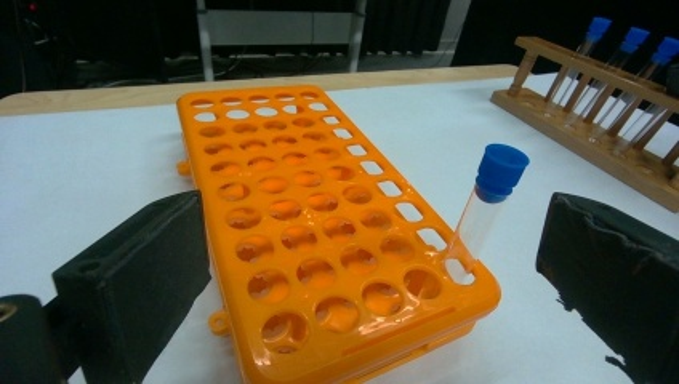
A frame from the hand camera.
open gripper how much for the blue cap seen at (505, 162)? -> 1.5 cm
What's the physical length of the blue cap seen at (505, 162)? -> 2.3 cm
Estimate the distance between the camera and the wooden tube rack seen at (647, 172). -> 35.2 cm
what's the real distance the wooden tube rack seen at (647, 172) to the blue cap seen at (505, 162) -> 34.0 cm
Compute the depth of the orange rack seen at (345, 300) in camera coordinates. -> 15.2 cm
